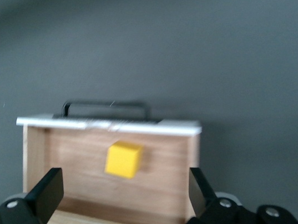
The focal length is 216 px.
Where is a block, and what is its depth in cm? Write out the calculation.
Pixel: (123, 159)
Opposite edges: (119, 176), (127, 142)
Apparent size = √((127 − 119)² + (176 − 142)²) = 35 px
Physical size ≈ 6.0 cm
Depth = focal length × physical size ÷ apparent size = 216 × 6.0 ÷ 35 = 37.0 cm
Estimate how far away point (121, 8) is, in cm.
50.4
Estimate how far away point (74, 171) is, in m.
0.43
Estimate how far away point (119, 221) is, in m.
0.41
